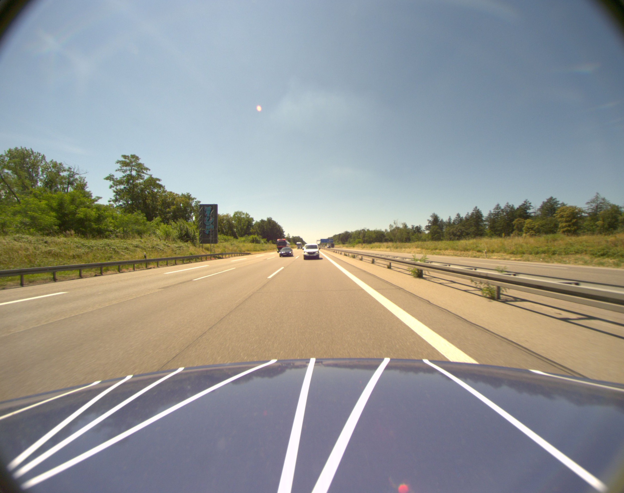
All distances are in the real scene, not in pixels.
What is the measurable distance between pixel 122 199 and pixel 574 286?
6583 centimetres

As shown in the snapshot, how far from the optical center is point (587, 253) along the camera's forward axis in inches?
828

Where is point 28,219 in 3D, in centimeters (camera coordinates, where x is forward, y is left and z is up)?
(2049, 2663, 272)

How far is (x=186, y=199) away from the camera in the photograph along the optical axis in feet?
200

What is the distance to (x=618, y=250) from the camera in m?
19.2

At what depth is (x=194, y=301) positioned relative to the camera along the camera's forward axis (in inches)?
274

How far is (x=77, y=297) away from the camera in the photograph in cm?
820

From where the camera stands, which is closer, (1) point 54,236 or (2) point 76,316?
(2) point 76,316

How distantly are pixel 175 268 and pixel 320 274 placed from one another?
14.1 meters

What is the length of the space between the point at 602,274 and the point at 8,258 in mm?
35112

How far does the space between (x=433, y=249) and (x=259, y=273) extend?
4305 centimetres

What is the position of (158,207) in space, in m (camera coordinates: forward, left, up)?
(56.49, 39.97, 10.79)

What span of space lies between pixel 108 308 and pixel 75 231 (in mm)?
21501

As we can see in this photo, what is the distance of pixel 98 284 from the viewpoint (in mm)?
11188

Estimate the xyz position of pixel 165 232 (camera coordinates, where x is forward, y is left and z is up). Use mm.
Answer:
(30104, 20239, 2252)

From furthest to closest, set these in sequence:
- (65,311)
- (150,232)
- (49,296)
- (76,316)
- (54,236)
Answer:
1. (150,232)
2. (54,236)
3. (49,296)
4. (65,311)
5. (76,316)

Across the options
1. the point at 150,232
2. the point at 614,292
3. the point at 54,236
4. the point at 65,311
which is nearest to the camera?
the point at 65,311

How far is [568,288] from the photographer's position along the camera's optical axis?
8.50 meters

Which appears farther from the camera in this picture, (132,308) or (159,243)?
(159,243)

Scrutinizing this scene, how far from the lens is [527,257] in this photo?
25.7m

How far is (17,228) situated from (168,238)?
1244cm

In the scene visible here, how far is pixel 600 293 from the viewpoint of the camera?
7604 mm
